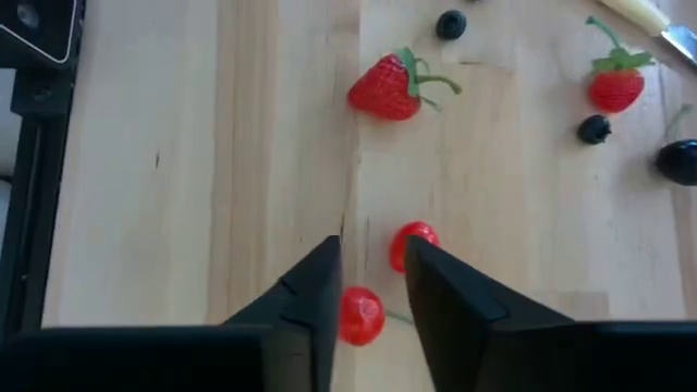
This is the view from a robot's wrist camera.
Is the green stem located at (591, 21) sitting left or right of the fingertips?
Right
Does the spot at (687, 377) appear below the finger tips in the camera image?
Yes
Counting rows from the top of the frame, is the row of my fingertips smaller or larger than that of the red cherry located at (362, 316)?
Smaller
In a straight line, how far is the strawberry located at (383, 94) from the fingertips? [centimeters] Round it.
8cm
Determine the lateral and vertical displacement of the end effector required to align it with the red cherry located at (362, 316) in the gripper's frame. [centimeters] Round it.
Left: 0cm / down: 5cm
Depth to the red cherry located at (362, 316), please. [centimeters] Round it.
15cm
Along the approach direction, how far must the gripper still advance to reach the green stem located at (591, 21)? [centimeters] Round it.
13cm
